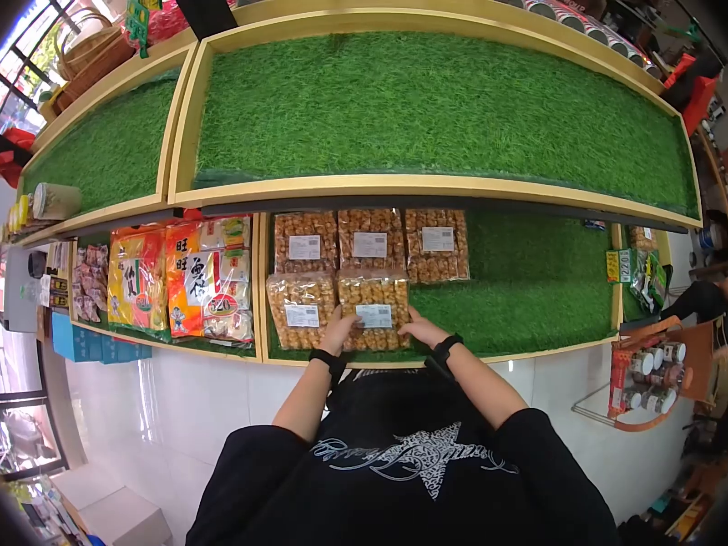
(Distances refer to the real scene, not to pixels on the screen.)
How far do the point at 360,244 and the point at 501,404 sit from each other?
0.473 m

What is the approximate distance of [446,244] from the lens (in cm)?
68.0

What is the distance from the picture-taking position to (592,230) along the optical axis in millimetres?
692

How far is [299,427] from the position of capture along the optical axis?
0.364 meters

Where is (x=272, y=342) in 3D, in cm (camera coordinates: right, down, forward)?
(-25.7, 19.5, 74.1)

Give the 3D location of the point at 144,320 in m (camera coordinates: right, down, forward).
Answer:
(-0.757, 0.168, 0.735)

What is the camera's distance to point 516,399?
13.31 inches

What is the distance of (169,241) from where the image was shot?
0.719 m

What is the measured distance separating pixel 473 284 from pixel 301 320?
472 mm

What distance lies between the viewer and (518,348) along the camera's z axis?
0.693m

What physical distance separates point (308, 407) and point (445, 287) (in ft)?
1.645

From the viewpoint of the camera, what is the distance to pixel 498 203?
2.322 ft

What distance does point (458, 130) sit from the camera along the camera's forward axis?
1.159ft

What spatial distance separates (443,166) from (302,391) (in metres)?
0.398

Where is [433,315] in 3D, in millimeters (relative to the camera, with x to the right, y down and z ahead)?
(188, 115, 739)

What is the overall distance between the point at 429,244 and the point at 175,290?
745 millimetres

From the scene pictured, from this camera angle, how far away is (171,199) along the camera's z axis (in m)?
0.335
